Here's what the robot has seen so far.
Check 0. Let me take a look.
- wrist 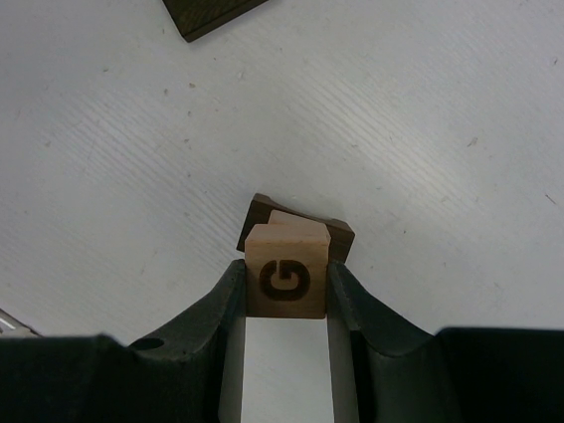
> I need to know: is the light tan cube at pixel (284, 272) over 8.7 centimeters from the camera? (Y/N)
Y.
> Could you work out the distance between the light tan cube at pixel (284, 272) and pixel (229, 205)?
9.7 centimeters.
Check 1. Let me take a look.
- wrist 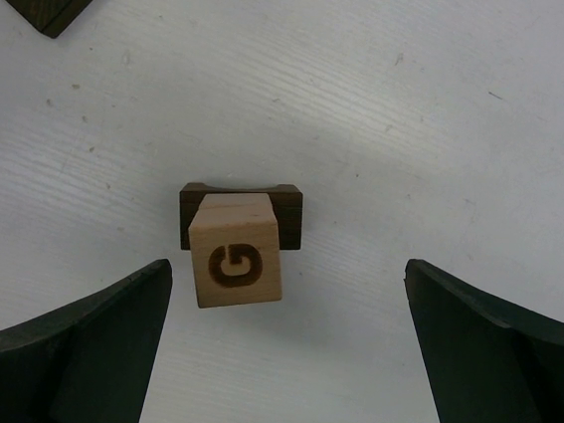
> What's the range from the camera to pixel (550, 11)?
21.3 centimeters.
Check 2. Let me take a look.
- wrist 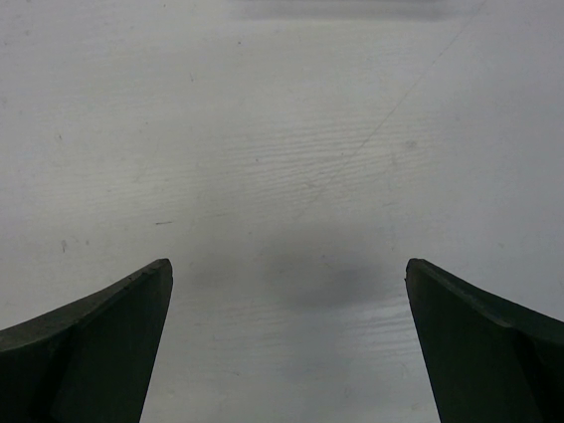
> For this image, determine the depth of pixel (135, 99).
23.4 centimeters.
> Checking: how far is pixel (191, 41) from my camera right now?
23.1 centimeters.
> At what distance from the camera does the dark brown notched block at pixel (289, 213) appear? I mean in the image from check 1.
19.1 centimeters.
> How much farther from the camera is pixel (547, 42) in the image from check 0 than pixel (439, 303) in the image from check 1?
9.5 centimeters.
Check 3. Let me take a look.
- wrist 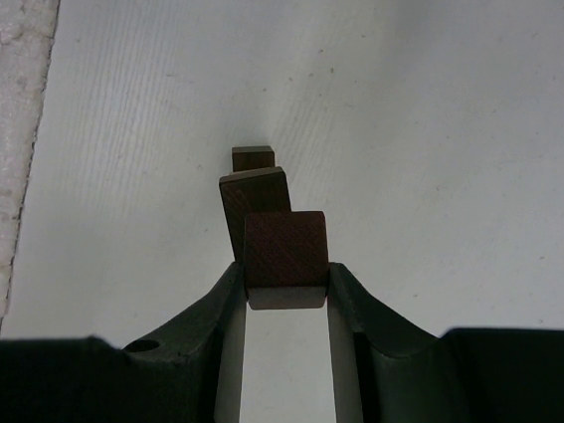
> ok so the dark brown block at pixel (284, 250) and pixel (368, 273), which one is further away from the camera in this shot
Pixel (368, 273).
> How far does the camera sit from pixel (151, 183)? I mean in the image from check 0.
22.4 centimeters.
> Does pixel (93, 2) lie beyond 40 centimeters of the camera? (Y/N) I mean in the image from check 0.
N.
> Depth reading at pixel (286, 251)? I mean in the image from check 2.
22.7 centimeters.
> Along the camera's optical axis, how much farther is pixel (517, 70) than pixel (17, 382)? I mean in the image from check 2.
14.7 centimeters.
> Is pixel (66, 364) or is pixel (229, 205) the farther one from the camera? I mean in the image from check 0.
Pixel (229, 205).
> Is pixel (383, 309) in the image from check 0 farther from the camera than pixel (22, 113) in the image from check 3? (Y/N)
N.
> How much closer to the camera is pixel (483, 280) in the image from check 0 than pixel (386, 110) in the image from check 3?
6.8 centimeters.
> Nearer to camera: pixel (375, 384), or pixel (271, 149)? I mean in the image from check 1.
Pixel (271, 149).
